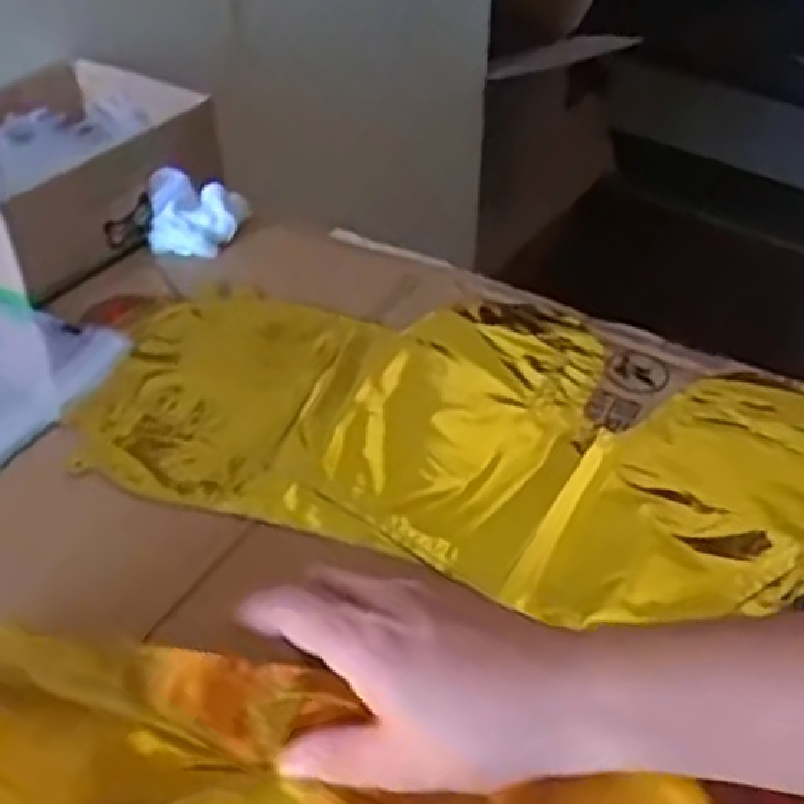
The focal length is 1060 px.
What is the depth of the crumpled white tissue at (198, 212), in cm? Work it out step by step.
Edges: (150, 212), (250, 212)
Physical size: about 6.5 cm
Size in the image = 250 - 150 = 100 px
Distance = focal length * physical size / size in the image = 1060 * 6.5 / 100 = 68.9 cm
